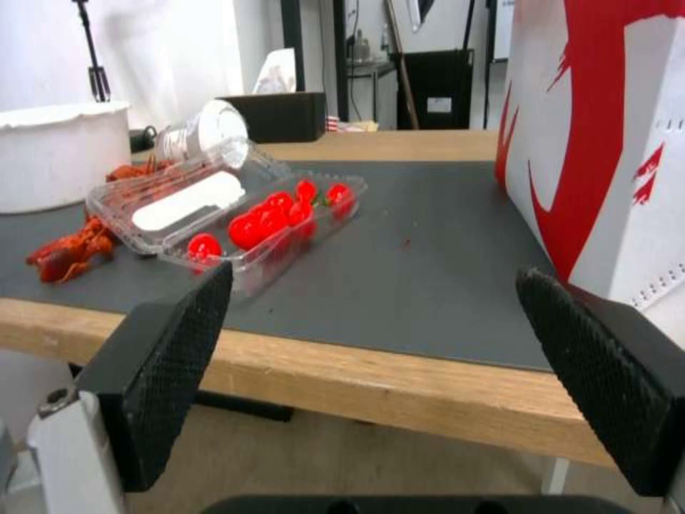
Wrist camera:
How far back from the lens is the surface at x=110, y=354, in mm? I'd say 77 mm.
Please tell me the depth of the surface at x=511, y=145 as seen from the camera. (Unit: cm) Approximately 35.1 cm.
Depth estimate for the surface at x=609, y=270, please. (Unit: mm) Around 184 mm.
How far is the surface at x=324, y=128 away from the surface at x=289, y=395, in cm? Looks like 67.9 cm.
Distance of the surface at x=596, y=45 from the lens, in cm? I'd say 19.4 cm.
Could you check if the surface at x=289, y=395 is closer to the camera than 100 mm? No.
